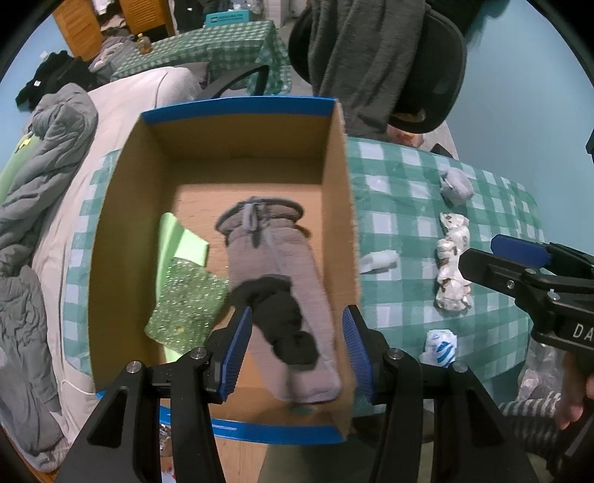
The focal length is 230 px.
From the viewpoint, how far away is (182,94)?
768 millimetres

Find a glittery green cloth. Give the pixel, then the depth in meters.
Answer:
(185, 300), 0.235 meters

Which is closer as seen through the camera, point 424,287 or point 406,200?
point 424,287

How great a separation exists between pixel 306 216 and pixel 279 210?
0.064m

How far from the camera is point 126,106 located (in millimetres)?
634

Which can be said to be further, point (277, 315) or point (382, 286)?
point (382, 286)

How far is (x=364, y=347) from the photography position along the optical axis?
0.272ft

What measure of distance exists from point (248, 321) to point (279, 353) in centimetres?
6.6

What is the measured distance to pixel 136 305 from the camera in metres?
0.218

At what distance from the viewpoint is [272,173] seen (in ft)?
0.965

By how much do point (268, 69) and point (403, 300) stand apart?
67.1 centimetres

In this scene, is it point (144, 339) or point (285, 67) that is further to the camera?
point (285, 67)

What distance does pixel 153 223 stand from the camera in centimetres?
26.0

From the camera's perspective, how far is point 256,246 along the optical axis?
221 millimetres

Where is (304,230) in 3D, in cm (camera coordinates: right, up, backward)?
(1.1, 2.5, -27.9)

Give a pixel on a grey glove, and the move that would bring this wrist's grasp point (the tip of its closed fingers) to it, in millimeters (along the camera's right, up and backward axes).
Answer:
[274, 260], offset (-20, 26, -84)

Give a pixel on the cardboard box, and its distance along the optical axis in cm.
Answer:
(334, 208), 21.8 cm

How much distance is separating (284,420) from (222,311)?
141mm

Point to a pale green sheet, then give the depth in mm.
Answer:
[178,237], 264 mm

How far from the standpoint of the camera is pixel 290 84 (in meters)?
1.228

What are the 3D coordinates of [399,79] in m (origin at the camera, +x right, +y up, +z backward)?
(0.257, 0.424, -0.402)
